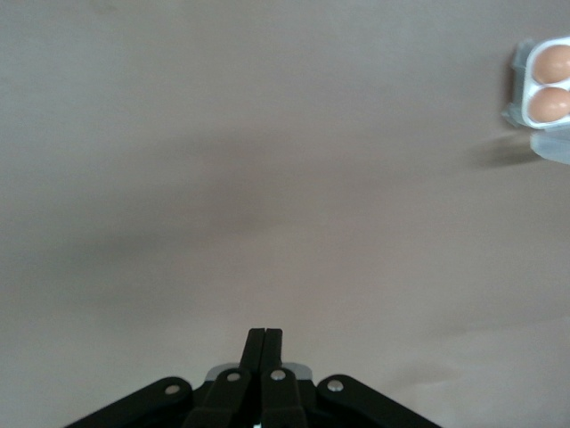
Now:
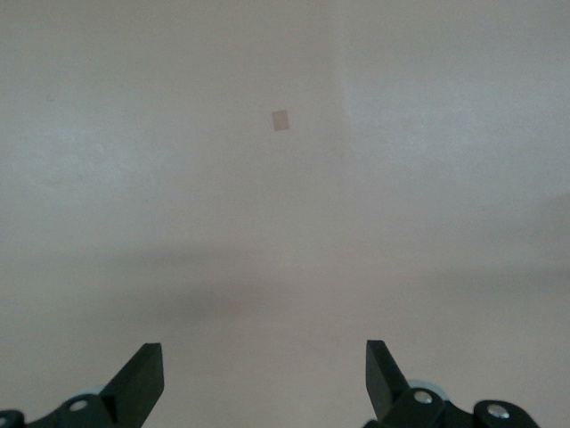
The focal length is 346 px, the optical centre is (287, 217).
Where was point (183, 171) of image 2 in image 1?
out of view
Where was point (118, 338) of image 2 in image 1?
[5, 284]
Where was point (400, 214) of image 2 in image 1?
[277, 109]
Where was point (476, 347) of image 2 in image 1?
[380, 246]
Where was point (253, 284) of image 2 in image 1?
[128, 212]
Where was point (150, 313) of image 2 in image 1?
[28, 255]
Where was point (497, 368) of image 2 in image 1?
[404, 263]
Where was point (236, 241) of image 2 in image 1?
[93, 166]
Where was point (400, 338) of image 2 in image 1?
[299, 247]
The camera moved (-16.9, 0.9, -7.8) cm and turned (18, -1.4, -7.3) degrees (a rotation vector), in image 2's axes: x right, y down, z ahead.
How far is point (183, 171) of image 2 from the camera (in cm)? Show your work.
Match in image 1: out of view, so can't triangulate
Depth by eye ≈ 54.9 cm
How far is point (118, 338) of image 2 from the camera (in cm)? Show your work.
Match in image 1: (5, 284)
Lens distortion: small
Corrected for the turn = (5, 284) rotated by (-18, 1.4, 7.3) degrees = (-22, 364)
Parallax in x = -22 − 118 = -140 px
Pixels from centre = -22 − 287 = -309 px
Depth = (focal length × move right − pixels from centre × move ahead) ÷ parallax = (346 × (-16.9) − (-309) × (-7.8)) ÷ (-140) = (-5847.4 − 2410.2) ÷ (-140) = -8257.6 ÷ (-140) = 59.0 cm
